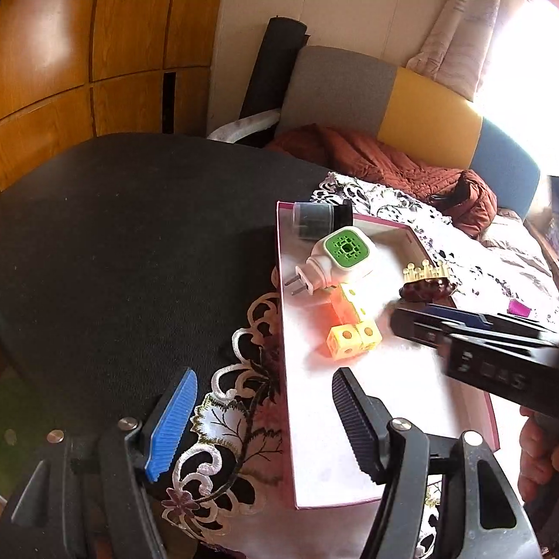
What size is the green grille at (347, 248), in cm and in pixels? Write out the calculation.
Actual span ~ 3.5 cm
Edge pixels: (335, 233), (358, 263)
Apparent span = sqrt((358 - 335)**2 + (263 - 233)**2) = 38 px
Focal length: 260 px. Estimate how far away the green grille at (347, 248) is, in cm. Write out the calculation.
Distance = focal length * actual span / apparent span = 260 * 3.5 / 38 = 23.9 cm
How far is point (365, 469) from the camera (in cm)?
6.9
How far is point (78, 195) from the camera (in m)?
0.326
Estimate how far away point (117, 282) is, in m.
0.231
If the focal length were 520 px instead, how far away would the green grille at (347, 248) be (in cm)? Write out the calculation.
Distance = focal length * actual span / apparent span = 520 * 3.5 / 38 = 47.9 cm
